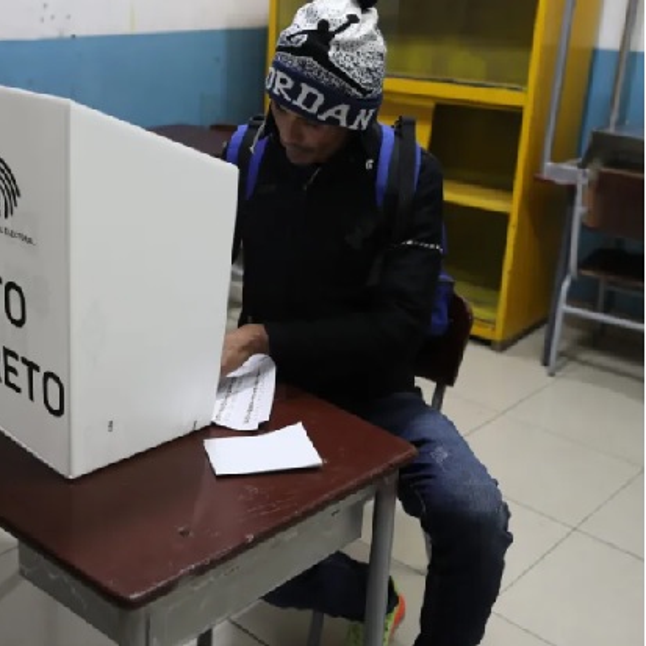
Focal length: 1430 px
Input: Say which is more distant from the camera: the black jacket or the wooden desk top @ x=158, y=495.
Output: the black jacket
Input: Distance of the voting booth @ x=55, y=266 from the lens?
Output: about 1.94 m
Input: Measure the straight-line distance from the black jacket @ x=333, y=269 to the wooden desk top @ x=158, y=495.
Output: about 0.74 m
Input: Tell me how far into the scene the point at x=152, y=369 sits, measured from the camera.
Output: about 2.09 m
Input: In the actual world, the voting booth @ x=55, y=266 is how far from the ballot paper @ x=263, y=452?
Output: about 0.46 m
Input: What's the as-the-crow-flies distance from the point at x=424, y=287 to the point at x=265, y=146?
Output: about 0.40 m
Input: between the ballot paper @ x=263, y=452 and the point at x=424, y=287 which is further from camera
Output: the point at x=424, y=287
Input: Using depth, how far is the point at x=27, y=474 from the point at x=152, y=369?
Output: about 0.24 m
